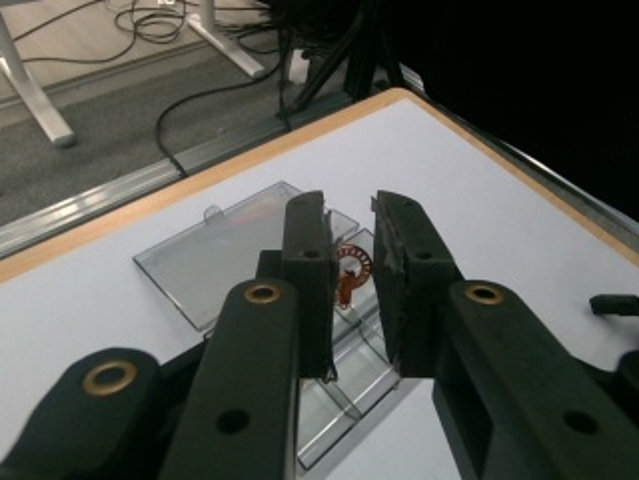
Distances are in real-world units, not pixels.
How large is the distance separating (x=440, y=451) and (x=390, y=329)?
1.006ft

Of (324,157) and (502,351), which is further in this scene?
(324,157)

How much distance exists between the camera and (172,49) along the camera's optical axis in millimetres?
1745

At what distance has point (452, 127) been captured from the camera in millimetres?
623

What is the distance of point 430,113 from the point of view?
0.634 metres

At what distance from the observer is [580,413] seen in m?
0.051

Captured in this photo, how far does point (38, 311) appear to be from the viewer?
36.8cm

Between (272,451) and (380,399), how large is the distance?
0.341 metres

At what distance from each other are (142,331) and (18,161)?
3.950ft

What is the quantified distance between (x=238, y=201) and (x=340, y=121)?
7.98 inches

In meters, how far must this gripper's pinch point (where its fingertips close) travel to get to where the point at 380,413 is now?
0.287

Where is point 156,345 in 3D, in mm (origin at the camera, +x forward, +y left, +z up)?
(365, 137, -88)

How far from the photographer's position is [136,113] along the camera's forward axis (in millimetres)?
1478

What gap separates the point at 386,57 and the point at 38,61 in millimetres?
1255

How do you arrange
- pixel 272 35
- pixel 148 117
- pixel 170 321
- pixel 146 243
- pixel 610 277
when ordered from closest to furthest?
pixel 170 321 → pixel 146 243 → pixel 610 277 → pixel 148 117 → pixel 272 35

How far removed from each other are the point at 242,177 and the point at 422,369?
439 millimetres

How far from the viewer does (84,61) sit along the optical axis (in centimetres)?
159.3

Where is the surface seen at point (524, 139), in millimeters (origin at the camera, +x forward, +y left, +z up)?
(1368, -650, 321)

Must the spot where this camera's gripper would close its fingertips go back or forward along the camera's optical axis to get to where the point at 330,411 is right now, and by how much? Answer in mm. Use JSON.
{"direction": "forward", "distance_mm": 240}

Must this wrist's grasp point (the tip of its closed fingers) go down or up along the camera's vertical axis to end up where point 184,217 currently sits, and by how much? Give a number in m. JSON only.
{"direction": "up", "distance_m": 0.026}

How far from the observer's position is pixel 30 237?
112.6 cm

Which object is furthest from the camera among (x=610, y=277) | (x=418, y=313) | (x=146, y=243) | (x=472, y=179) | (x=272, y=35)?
(x=272, y=35)

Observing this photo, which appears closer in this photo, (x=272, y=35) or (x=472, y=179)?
(x=472, y=179)

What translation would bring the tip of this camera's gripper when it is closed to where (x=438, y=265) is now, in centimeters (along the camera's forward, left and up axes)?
(-3.0, -1.2, -0.3)

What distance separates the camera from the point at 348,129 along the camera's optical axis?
584 mm

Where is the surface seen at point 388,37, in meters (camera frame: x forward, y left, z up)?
(1.506, -0.240, 0.707)

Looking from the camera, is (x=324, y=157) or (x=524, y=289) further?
(x=324, y=157)
